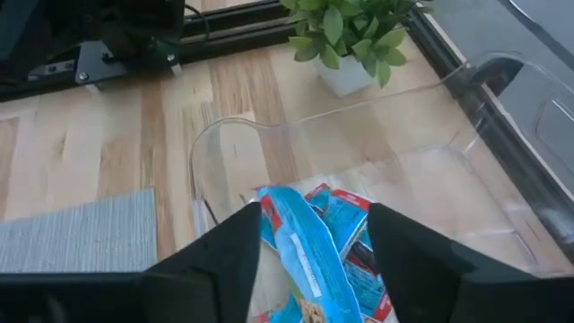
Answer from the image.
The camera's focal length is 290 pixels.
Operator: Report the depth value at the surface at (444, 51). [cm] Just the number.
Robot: 33.6
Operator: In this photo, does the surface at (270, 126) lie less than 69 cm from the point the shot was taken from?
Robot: yes
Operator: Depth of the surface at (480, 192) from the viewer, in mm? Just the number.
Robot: 263
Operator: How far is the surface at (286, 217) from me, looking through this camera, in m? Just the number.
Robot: 0.201
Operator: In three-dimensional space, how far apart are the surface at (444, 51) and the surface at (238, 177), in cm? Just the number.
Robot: 27.4
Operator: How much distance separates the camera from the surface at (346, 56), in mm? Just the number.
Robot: 248
